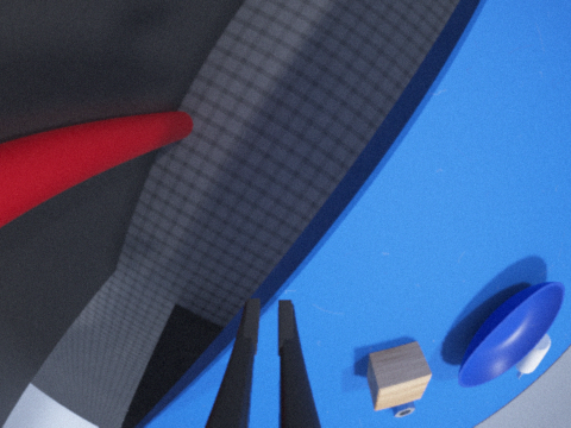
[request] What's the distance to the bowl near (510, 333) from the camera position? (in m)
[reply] 0.153 m
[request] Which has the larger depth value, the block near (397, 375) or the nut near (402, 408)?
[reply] The nut
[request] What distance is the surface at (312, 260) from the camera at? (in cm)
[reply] 11.9 cm
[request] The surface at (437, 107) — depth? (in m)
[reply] 0.091 m
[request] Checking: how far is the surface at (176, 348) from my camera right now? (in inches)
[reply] 33.3 in
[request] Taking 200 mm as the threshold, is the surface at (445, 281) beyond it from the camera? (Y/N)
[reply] N
